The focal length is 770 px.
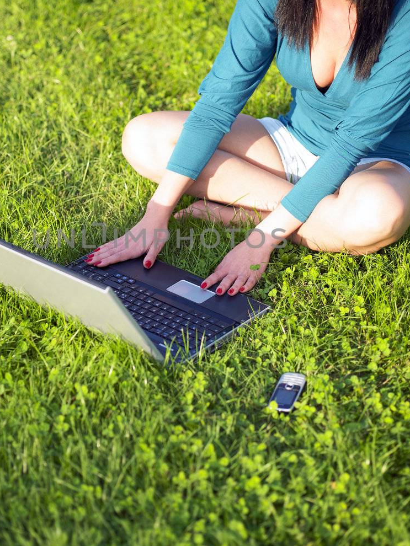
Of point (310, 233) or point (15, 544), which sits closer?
point (15, 544)

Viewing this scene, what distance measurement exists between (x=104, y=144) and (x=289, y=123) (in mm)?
954

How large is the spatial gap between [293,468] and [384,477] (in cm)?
27

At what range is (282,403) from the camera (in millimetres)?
2411

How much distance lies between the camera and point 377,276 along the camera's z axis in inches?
115

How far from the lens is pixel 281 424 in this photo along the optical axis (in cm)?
238

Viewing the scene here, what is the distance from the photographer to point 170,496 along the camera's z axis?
209 cm

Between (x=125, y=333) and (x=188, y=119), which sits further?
(x=188, y=119)

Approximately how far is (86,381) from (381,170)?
137 centimetres

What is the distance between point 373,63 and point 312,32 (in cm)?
28

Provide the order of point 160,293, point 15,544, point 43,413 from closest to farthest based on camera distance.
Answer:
point 15,544 < point 43,413 < point 160,293

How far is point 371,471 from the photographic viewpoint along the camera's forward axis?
2.22 metres

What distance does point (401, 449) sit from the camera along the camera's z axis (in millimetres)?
2317

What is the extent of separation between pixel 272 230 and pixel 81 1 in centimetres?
293

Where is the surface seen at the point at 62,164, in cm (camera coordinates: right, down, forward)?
(-70, -53, 367)

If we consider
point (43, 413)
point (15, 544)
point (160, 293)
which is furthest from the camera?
point (160, 293)

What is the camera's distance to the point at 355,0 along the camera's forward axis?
262 centimetres

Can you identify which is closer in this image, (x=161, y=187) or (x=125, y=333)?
(x=125, y=333)

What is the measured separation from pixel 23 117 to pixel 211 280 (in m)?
1.67

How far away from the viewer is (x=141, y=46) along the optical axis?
4656mm

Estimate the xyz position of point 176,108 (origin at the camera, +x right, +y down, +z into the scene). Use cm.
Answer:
(-15, -91, 418)

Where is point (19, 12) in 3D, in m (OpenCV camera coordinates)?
(-1.18, -1.66, 4.73)

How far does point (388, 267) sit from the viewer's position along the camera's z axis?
303 centimetres
